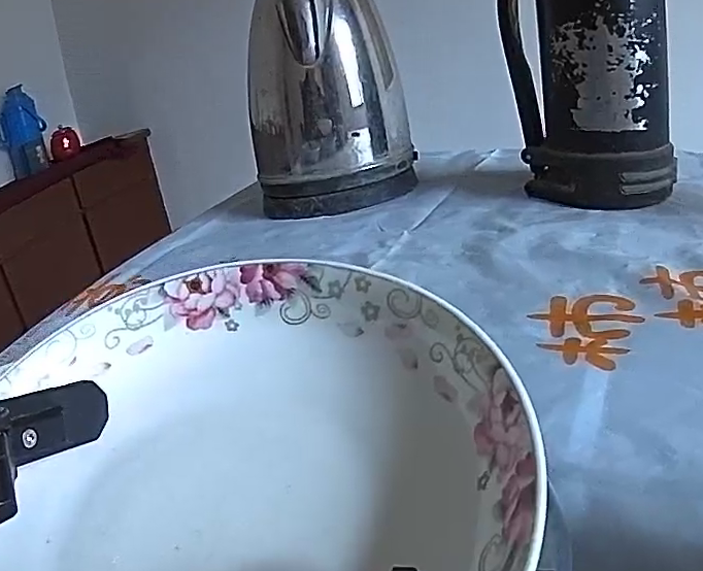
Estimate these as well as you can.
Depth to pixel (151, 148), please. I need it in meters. about 2.479 m
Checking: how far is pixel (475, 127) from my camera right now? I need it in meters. about 1.855 m
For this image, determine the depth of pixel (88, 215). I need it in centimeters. about 221.2 cm
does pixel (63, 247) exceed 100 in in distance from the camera no
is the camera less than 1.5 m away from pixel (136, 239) no
